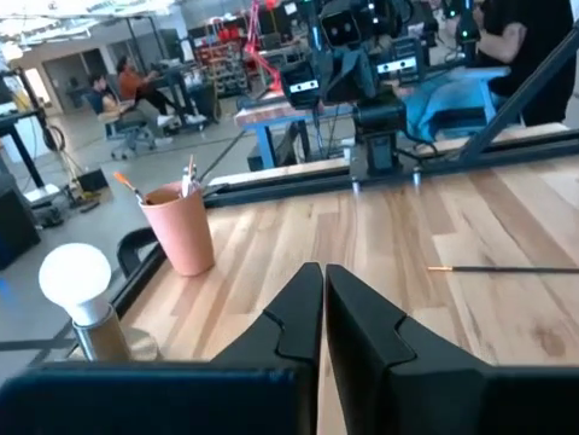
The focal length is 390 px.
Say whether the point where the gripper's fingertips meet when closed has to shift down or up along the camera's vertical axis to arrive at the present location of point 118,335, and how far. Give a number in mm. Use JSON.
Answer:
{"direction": "down", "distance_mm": 98}

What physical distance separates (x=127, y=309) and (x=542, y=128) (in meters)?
0.80

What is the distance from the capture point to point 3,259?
9.564 feet

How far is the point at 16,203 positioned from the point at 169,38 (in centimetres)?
296.9

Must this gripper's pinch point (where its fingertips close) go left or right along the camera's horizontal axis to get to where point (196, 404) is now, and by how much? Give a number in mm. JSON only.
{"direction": "left", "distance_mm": 18}

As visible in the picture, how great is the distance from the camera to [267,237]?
626 millimetres

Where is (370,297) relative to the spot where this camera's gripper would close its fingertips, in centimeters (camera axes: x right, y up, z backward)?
(0.7, 0.3, 2.7)

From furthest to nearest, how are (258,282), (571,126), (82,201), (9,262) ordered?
(82,201)
(9,262)
(571,126)
(258,282)

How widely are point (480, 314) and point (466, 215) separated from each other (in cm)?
21.0

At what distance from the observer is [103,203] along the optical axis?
3.81m

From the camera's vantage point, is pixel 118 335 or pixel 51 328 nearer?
pixel 118 335

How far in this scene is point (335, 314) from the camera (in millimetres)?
87

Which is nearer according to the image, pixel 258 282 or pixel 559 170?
pixel 258 282

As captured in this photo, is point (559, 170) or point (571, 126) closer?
point (559, 170)

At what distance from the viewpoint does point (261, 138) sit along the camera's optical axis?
1.74 m

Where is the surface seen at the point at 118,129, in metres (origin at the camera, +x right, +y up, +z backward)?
(-2.172, 1.112, -4.953)

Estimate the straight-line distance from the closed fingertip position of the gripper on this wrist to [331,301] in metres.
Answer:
0.02

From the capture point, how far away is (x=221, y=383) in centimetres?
3.4

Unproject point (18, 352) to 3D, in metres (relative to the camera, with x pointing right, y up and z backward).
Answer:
(-1.358, -0.675, -1.929)

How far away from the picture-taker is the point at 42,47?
184.41 inches

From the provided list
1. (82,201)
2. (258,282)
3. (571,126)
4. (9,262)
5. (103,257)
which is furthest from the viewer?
(82,201)

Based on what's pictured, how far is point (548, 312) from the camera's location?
0.36 meters

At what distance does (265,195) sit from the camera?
76.9 cm

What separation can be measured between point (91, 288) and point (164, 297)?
191 millimetres

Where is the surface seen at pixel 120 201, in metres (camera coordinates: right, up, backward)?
(-1.630, 0.156, -3.743)

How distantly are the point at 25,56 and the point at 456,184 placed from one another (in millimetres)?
5598

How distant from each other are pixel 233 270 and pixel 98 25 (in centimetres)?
534.7
